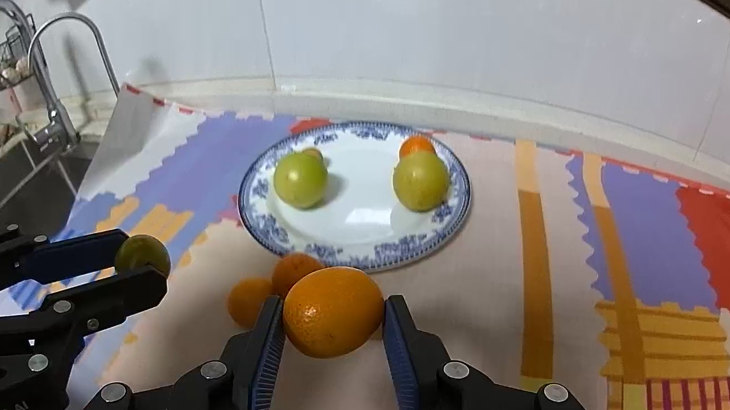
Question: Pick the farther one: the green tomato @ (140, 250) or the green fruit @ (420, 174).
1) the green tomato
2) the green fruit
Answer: 2

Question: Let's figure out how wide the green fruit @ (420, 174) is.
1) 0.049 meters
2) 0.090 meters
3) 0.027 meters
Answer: 1

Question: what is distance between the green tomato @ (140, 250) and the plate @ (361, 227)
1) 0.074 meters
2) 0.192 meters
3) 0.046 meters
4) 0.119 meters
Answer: 2

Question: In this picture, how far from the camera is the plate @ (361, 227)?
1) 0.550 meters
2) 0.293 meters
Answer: 2

